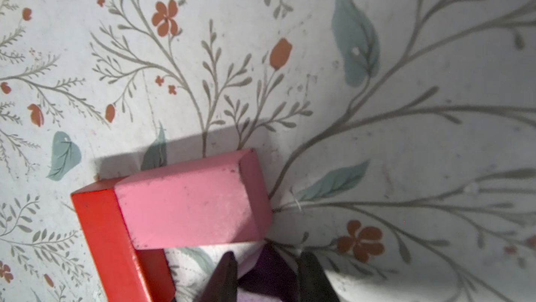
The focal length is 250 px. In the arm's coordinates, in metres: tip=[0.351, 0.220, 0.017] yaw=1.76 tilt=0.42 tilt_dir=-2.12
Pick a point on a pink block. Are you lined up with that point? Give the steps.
Pink block: at (201, 202)
Spot straight below the gripper: (275, 262)
Offset right in the picture ≈ -0.026 m
Offset up in the picture ≈ 0.023 m
Picture right, in the arm's axes = (cos(yaw), sin(yaw)) = (cos(1.76), sin(1.76)) = (-0.188, 0.982)
Picture up, in the arm's axes = (-sin(yaw), cos(yaw)) = (-0.982, -0.188)
Move = offset right × picture right + offset up × picture up = -0.026 × (-0.188, 0.982) + 0.023 × (-0.982, -0.188) = (-0.018, -0.030) m
Goal = tip + move = (0.351, 0.220) + (-0.018, -0.030) = (0.333, 0.190) m
Length of the move = √((-0.018)² + (-0.030)²) = 0.035 m
Lined up (within 0.02 m)? 0.035 ≥ 0.02, so no
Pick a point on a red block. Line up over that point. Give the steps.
Red block: at (138, 284)
Spot straight below the gripper: (275, 262)
Offset right in the picture ≈ -0.062 m
Offset up in the picture ≈ -0.022 m
Picture right, in the arm's axes = (cos(yaw), sin(yaw)) = (cos(1.76), sin(1.76)) = (-0.188, 0.982)
Picture up, in the arm's axes = (-sin(yaw), cos(yaw)) = (-0.982, -0.188)
Move = offset right × picture right + offset up × picture up = -0.062 × (-0.188, 0.982) + (-0.022) × (-0.982, -0.188) = (0.033, -0.057) m
Goal = tip + move = (0.351, 0.220) + (0.033, -0.057) = (0.384, 0.163) m
Length of the move = √(0.033² + (-0.057)²) = 0.066 m
Lined up before moving (within 0.02 m)? 0.066 ≥ 0.02, so no
